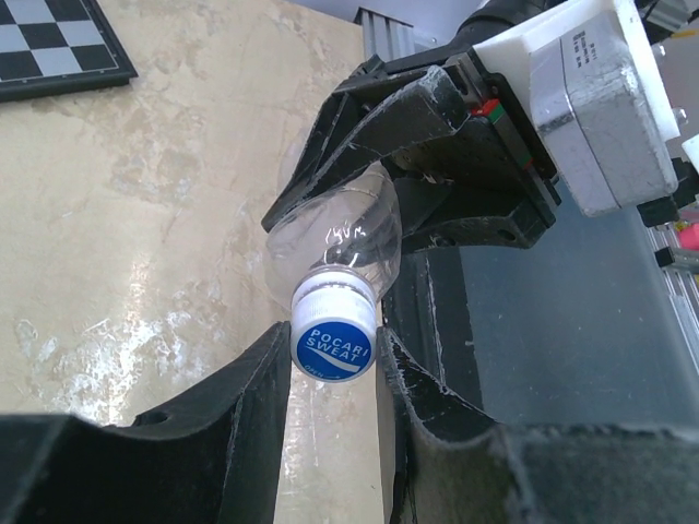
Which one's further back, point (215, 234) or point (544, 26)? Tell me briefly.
Point (215, 234).
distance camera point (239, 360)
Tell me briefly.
0.107 m, roughly.
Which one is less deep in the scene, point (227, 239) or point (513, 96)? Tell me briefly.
Point (513, 96) is closer to the camera.
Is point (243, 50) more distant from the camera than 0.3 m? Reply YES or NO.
YES
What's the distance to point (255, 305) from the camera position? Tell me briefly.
The camera is 0.431 m from point (255, 305).
